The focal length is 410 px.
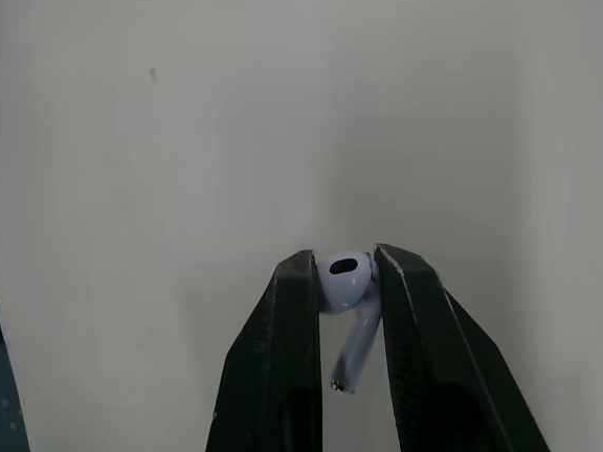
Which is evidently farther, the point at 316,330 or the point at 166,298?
the point at 166,298

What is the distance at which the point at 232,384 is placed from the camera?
0.208 ft

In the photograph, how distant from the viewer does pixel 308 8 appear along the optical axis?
0.10 meters

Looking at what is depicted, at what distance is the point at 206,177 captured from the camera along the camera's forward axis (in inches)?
4.17

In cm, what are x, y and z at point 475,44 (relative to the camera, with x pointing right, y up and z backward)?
(4.2, 4.4, -9.7)

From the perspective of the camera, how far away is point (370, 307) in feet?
0.31

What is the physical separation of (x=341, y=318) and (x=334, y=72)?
0.06 metres

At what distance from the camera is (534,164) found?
0.334 feet

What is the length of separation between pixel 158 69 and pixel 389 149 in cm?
6.1

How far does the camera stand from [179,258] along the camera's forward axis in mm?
109

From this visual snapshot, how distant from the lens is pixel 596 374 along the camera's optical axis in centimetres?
10.9

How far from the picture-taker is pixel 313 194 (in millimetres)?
105

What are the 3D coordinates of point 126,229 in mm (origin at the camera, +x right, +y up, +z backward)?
(-46, -1, -109)

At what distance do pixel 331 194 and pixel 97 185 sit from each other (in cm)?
6.1

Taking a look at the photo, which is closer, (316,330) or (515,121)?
(316,330)

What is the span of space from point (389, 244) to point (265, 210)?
0.109ft

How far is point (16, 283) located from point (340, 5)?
4.46 inches

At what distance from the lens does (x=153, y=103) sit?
0.10m

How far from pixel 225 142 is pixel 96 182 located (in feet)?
0.12

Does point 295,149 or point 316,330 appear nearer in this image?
point 316,330

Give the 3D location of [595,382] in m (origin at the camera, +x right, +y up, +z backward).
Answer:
(0.081, -0.043, -0.109)
